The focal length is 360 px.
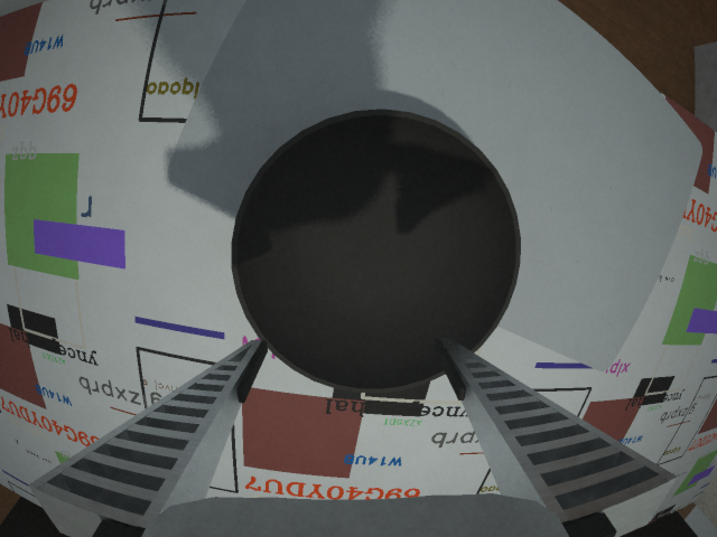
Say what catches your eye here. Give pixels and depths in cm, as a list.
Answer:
- bowl (374,250): 22.0 cm

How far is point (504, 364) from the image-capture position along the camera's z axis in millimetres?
255

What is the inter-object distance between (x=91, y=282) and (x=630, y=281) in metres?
0.43

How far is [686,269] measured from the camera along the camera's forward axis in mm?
248

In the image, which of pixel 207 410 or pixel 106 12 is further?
pixel 106 12

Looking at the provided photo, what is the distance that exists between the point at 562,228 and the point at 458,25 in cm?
15.7

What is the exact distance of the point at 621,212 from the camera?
22.8 cm

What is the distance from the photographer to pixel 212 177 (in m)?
0.21

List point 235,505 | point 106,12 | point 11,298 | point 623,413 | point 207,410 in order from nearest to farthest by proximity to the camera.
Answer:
point 235,505 → point 207,410 → point 106,12 → point 11,298 → point 623,413

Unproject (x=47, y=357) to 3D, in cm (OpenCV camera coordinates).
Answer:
(-28.0, 8.0, 23.2)

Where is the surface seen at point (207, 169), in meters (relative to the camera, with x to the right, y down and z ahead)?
(-0.093, -0.061, 0.204)

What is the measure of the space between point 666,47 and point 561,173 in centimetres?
177.8

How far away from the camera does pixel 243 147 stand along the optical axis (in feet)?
0.66

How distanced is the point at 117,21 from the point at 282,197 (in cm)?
18.6

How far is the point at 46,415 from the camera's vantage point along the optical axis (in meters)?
0.25

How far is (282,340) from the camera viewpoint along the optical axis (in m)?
0.20

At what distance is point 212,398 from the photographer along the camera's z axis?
0.292 feet

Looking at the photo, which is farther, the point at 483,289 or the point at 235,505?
the point at 483,289
